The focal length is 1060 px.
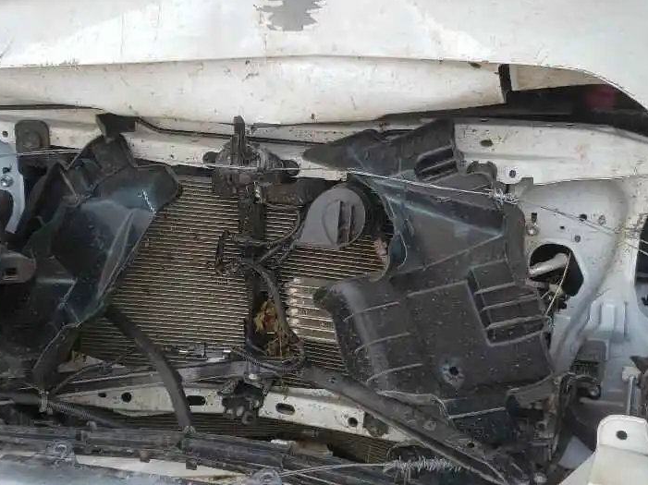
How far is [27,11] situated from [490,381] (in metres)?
0.94

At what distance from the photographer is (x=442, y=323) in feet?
5.47

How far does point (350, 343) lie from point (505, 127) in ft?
1.40

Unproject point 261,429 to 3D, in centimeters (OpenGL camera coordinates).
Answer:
(-11, -33, -185)

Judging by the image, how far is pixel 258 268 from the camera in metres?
1.79

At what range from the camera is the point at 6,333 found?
5.66 ft

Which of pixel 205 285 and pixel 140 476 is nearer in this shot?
pixel 140 476

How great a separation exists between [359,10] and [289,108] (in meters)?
0.18

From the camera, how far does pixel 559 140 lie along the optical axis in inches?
67.6

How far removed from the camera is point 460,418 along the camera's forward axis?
1.67m

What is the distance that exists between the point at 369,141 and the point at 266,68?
205 mm

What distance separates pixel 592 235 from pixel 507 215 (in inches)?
8.2

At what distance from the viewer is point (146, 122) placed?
182cm

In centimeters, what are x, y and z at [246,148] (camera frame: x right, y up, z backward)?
(-12, 15, -169)

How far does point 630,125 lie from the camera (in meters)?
1.80

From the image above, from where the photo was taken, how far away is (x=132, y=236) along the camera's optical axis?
5.69 feet

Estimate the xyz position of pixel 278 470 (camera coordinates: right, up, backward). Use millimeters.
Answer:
(-68, -337, -1566)

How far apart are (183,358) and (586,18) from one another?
86 cm

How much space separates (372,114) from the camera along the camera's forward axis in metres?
1.66
